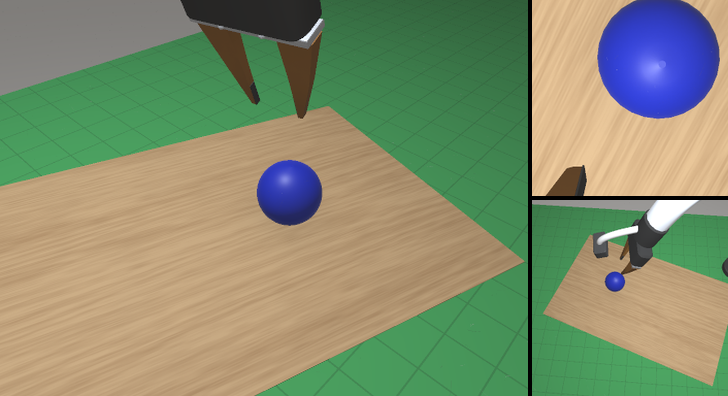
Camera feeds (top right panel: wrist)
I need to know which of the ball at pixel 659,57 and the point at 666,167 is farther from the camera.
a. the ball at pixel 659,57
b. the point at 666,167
b
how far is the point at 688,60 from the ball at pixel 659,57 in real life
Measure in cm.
1.4 cm
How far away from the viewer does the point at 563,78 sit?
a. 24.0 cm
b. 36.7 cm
a
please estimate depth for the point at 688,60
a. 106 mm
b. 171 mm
b
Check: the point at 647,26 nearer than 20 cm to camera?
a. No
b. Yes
b
